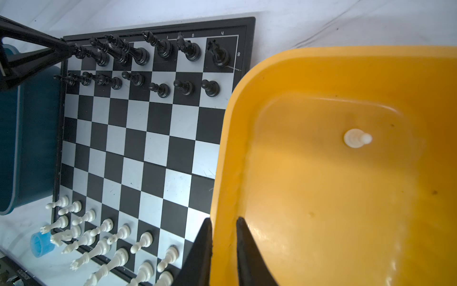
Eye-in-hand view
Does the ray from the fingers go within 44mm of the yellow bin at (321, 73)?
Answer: no
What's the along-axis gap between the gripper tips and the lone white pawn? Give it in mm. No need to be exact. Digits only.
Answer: 59
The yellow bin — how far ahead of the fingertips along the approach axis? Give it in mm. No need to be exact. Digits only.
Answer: 62
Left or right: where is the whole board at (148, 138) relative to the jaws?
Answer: left
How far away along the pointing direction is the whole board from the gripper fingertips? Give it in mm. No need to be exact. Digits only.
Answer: 119
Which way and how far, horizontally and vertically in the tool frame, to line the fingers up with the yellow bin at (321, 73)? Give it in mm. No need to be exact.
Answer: right 75 and up 72
